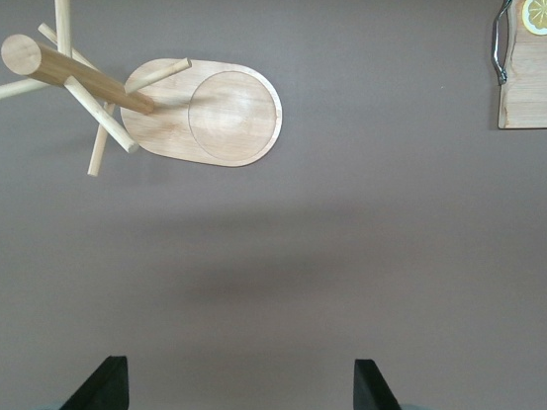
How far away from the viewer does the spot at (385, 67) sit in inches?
approx. 20.7 in
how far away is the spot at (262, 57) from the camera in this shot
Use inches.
approx. 20.3 in
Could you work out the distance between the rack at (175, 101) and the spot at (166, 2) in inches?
approx. 4.9 in
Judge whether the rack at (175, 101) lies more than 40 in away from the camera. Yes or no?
no
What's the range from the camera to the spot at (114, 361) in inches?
approx. 5.8 in
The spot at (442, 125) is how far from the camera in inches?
approx. 21.4 in
